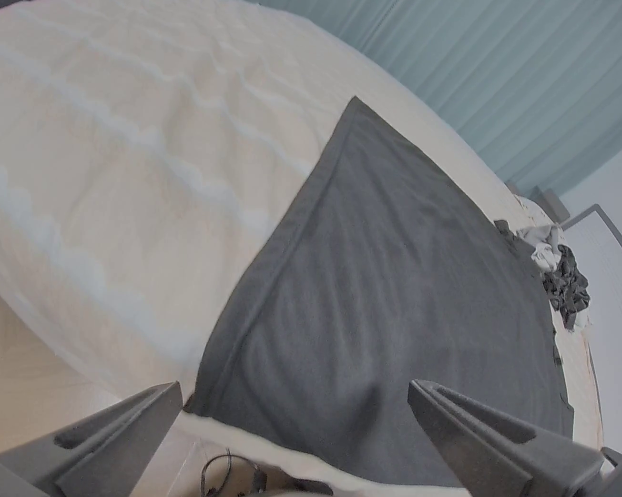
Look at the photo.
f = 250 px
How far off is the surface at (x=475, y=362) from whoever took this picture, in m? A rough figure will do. about 0.17 m
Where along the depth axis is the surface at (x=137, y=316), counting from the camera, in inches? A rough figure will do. about 3 in
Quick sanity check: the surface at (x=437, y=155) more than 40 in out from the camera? nope
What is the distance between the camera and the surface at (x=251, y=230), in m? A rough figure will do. about 0.13 m
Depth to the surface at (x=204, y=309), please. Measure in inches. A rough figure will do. about 4 in
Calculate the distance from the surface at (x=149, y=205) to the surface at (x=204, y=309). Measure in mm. about 58 mm
